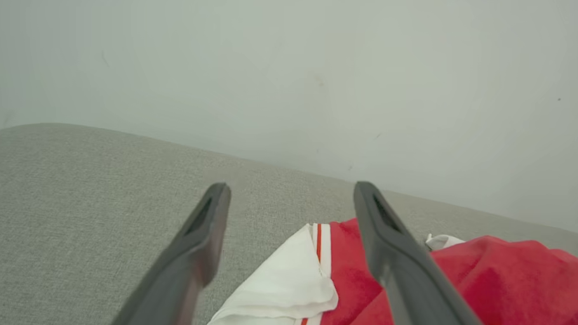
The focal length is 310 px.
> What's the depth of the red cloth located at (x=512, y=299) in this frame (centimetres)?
18.8 centimetres
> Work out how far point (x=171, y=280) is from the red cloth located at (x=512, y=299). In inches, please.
8.0 inches
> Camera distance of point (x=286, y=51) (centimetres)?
59.6 centimetres
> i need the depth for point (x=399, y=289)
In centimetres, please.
7.1 centimetres
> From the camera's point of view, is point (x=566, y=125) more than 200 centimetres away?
No
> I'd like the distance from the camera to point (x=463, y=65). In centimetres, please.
63.9 centimetres
